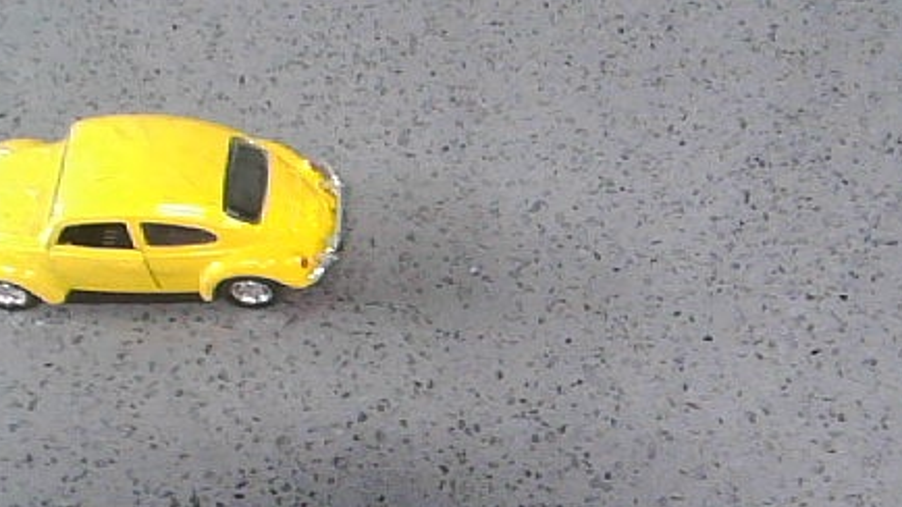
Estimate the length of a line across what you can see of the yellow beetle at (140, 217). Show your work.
Actual size ≈ 4.8 cm
Endpoints: (140, 115), (141, 293)
Apparent size = √((141 - 140)² + (293 - 115)²) = 178 px
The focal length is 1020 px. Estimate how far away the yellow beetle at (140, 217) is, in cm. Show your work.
Depth = focal length · actual size / apparent size = 1020 · 4.8 / 178 = 27.5 cm
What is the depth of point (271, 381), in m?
0.28
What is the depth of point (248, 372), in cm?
28.4
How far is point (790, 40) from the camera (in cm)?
33.1
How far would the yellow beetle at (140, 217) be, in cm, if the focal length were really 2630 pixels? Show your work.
Depth = focal length · actual size / apparent size = 2630 · 4.8 / 178 = 70.9 cm
